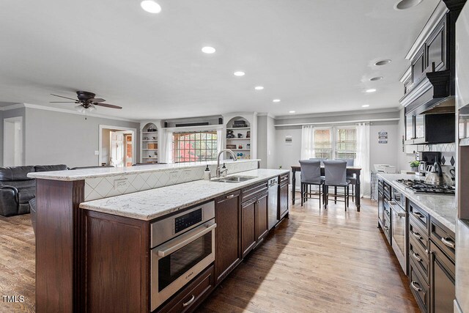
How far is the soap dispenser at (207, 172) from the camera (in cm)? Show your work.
Opposite edges: (207, 164), (207, 180)
Actual size ≈ 19.2 cm
Size in the image = 180 - 164 = 16 px
Focal length ≈ 230 px
Distance = focal length * actual size / size in the image = 230 * 19.2 / 16 = 276.0 cm
